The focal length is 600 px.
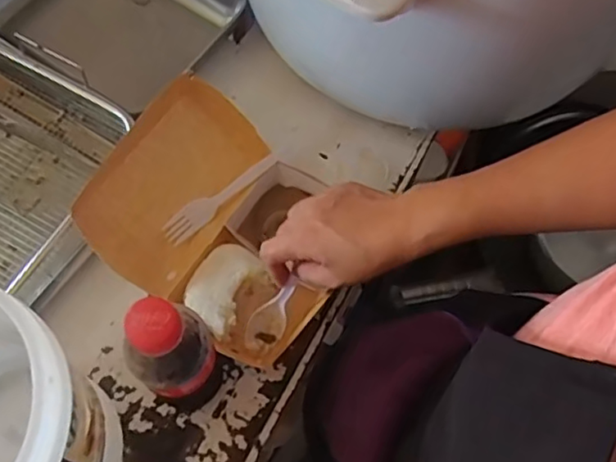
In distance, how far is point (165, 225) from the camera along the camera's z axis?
541 millimetres

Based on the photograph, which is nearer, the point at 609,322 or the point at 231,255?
the point at 609,322

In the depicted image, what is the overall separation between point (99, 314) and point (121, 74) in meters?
0.297

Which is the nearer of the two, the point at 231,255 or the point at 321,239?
the point at 321,239

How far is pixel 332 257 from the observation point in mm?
438

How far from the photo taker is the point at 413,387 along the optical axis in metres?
0.380

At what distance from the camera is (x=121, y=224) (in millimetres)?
518

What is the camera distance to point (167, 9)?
0.686 meters

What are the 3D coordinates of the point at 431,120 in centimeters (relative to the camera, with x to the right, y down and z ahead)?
(12.2, -11.0, 59.2)

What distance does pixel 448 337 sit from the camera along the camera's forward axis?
1.276 feet

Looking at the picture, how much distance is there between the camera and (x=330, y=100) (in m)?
0.610

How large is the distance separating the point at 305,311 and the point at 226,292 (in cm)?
7.7

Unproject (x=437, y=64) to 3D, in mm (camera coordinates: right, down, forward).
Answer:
(110, -141, 509)

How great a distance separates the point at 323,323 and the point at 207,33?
1.154 ft

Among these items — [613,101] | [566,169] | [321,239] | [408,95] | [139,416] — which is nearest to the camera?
[566,169]

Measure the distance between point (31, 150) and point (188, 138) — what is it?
0.159 metres

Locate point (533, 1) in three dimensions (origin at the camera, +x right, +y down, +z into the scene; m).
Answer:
(0.156, -0.159, 0.414)

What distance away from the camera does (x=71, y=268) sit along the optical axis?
53.2 cm

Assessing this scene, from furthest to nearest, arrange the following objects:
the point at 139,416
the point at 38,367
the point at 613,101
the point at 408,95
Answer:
the point at 613,101 → the point at 408,95 → the point at 139,416 → the point at 38,367

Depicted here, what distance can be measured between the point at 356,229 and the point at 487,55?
191 mm

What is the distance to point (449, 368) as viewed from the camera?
380 mm

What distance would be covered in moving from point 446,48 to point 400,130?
135mm
